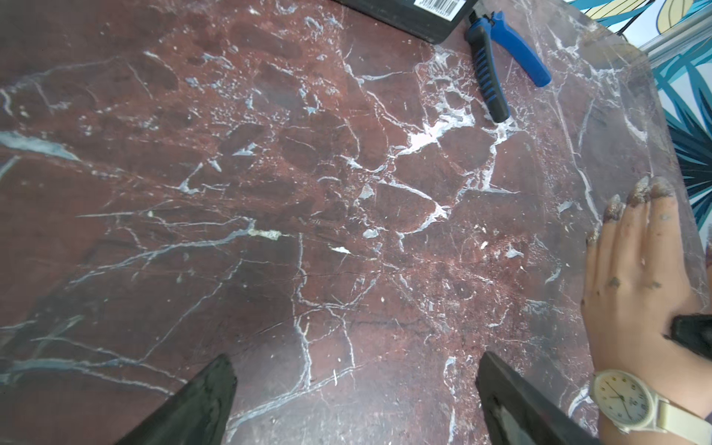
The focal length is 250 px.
the watch near (623,398) depth value = 17.9 centimetres.
closest between pixel (474,266) and the desk near (269,172) = The desk near (269,172).
pixel (119,16) depth from viewpoint = 16.1 centimetres.
depth to pixel (588,372) = 25.7 centimetres.
dist the desk near (269,172) to pixel (470,172) = 19.2 centimetres.
pixel (470,172) observed depth = 25.1 centimetres.
